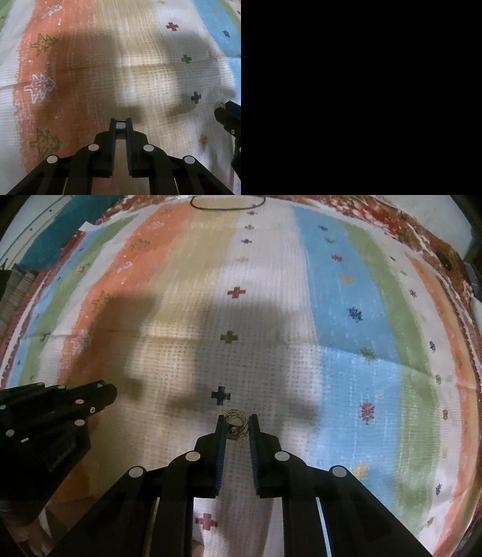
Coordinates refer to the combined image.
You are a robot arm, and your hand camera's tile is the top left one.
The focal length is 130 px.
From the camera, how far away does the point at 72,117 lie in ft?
0.45

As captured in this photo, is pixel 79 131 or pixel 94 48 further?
pixel 94 48

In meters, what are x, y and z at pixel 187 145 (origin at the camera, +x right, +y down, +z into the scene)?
(0.080, 0.059, 0.140)

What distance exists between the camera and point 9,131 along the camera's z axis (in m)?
0.12

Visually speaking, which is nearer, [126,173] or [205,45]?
[126,173]

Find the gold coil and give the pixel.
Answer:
(218, 105)

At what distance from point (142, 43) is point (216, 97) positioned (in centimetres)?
13.0

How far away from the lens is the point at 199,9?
0.630 feet

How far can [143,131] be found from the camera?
140mm

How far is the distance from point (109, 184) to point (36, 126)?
0.10 m

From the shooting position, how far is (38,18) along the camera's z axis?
15.9 centimetres

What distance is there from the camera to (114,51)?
156mm

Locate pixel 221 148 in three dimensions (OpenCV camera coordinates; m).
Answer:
(0.145, 0.076, 0.140)

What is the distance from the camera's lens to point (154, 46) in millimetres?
162

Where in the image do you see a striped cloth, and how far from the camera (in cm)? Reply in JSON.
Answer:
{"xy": [66, 12], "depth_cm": 16.5}

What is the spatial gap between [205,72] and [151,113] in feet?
0.34

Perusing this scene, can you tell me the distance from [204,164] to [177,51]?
16.0cm

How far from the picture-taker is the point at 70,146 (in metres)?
0.13
